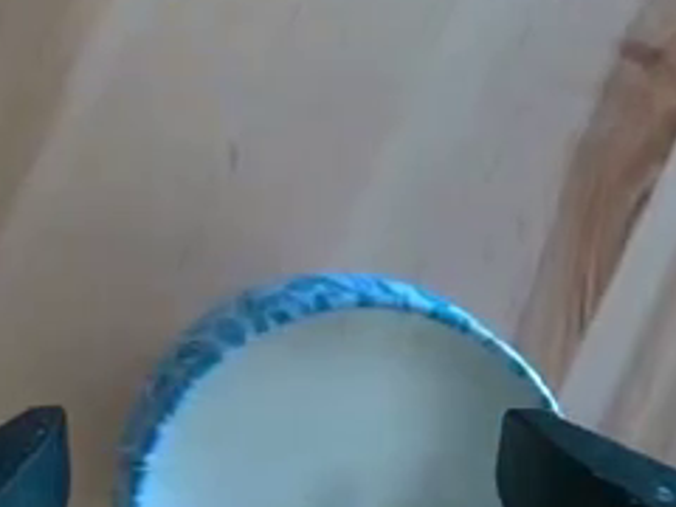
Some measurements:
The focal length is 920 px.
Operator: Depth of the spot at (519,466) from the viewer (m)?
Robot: Looks like 0.103m.
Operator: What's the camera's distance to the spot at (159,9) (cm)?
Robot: 14.2cm from the camera.
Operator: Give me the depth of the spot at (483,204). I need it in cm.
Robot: 15.3cm from the camera.
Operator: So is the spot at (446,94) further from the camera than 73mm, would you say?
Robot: yes
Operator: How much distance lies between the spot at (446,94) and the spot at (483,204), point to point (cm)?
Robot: ~1.9cm
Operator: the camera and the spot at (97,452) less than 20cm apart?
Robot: yes
